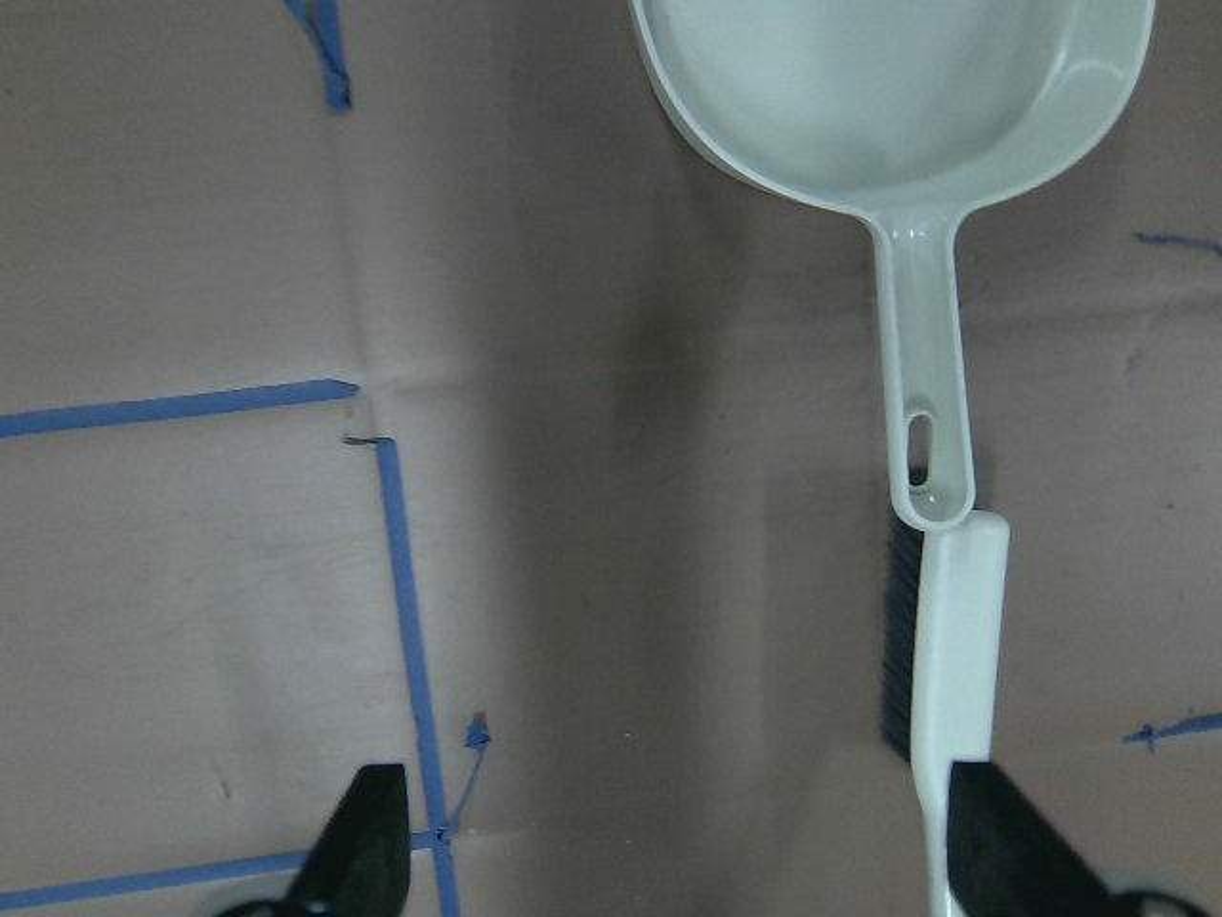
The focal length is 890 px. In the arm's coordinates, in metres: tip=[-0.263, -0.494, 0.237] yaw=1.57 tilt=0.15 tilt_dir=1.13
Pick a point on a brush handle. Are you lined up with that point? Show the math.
Brush handle: at (961, 593)
Going straight down, the gripper lands at: (569, 490)
Offset right in the image ≈ 0.161 m
Offset up in the image ≈ -0.040 m
Image right, in the arm's axes = (cos(yaw), sin(yaw)) = (cos(1.57), sin(1.57)) = (0.001, 1.000)
Image up, in the arm's axes = (-sin(yaw), cos(yaw)) = (-1.000, 0.001)
Move = offset right × image right + offset up × image up = 0.161 × (0.001, 1.000) + (-0.040) × (-1.000, 0.001) = (0.040, 0.161) m
Target = tip + move = (-0.263, -0.494) + (0.040, 0.161) = (-0.223, -0.333) m
Distance to move = √(0.040² + 0.161²) = 0.166 m
Lined up (within 0.02 m)? 0.166 ≥ 0.02, so no
